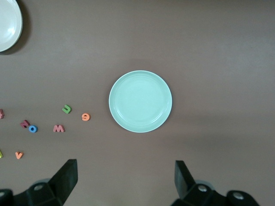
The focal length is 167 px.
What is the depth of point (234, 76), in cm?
53.0
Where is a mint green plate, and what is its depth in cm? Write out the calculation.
Pixel: (140, 100)
Edges: (108, 101), (172, 101)
Span in the image = 172 - 108 = 64 px
Physical span ≈ 20.0 cm
Distance from the camera = focal length × physical span / span in the image = 167 × 20.0 / 64 = 52.2 cm
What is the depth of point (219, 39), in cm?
51.2
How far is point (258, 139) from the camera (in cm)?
56.3
